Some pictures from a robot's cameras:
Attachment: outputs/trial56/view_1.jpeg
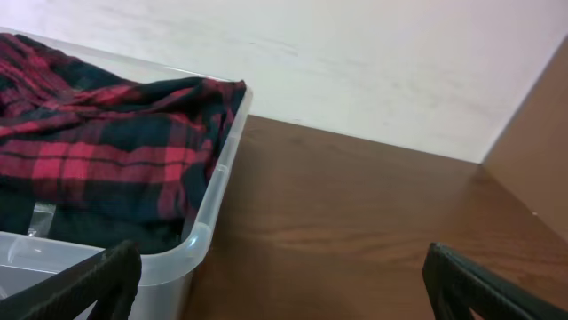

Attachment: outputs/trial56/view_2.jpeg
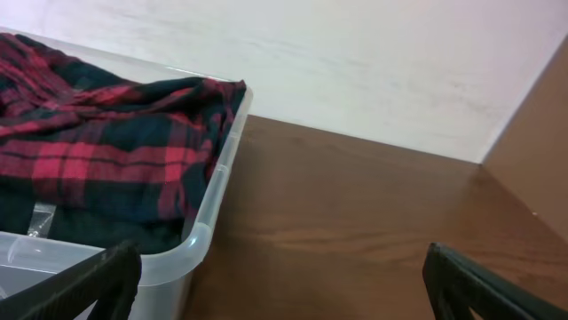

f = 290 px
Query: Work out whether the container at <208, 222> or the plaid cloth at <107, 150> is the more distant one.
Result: The plaid cloth.
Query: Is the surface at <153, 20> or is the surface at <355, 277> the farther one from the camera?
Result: The surface at <153, 20>.
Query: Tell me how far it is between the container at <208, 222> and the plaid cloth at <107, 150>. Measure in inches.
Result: About 4.1 inches.
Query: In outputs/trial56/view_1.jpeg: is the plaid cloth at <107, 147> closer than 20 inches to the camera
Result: Yes.
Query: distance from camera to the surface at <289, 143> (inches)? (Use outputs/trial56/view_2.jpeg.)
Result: About 21.7 inches.
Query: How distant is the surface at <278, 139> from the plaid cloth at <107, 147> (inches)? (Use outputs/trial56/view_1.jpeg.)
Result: About 14.8 inches.
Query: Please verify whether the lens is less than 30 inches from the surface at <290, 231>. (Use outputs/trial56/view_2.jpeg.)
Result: Yes.
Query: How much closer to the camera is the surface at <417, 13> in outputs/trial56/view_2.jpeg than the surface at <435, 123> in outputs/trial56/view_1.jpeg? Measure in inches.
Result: 4.4 inches.
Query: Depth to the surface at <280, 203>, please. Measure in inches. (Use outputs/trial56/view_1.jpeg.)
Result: About 15.5 inches.
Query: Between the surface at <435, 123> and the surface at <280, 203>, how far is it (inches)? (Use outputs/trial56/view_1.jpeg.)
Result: About 17.5 inches.
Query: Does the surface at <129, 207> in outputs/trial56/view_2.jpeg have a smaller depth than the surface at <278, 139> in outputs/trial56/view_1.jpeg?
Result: Yes.
